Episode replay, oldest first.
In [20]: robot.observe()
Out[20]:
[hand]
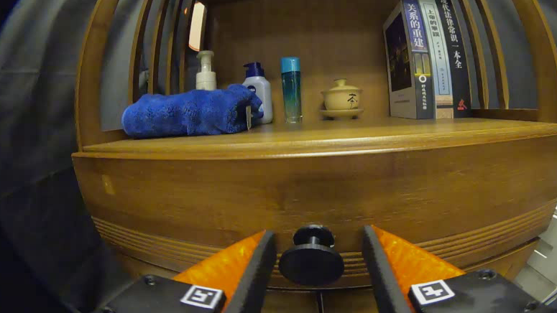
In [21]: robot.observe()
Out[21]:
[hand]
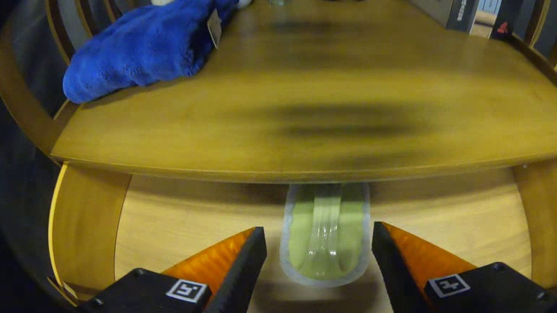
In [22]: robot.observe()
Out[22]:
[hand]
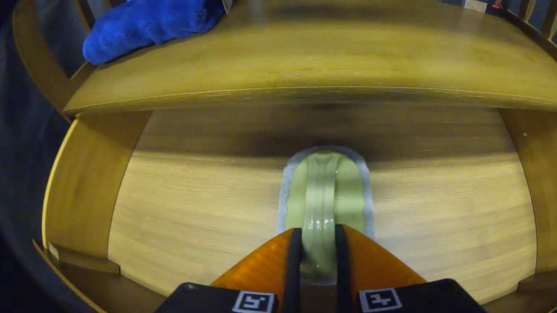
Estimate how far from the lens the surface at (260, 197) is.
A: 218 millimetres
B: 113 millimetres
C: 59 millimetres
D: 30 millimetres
A
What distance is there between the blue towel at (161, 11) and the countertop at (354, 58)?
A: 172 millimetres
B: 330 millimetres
A
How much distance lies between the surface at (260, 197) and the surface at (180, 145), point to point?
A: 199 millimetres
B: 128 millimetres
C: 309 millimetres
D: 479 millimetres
B
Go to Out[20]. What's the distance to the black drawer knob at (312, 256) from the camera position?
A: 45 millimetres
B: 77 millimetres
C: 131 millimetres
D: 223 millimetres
C
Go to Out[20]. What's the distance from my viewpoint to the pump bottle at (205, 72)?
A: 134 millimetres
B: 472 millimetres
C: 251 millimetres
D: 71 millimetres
B
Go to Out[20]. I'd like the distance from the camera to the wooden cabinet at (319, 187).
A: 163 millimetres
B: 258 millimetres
A
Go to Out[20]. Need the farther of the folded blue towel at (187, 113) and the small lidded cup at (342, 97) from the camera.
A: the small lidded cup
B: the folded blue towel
A
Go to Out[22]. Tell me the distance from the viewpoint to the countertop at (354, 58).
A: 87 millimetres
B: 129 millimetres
B
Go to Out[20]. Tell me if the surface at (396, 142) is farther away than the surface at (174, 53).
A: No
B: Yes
A
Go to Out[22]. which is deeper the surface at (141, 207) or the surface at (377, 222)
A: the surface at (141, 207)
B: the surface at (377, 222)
A
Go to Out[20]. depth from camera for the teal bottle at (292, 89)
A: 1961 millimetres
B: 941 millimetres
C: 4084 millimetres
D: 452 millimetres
D
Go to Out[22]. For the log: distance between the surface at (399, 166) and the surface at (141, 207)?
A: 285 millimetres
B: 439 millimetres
A
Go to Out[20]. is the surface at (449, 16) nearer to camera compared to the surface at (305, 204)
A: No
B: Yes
A
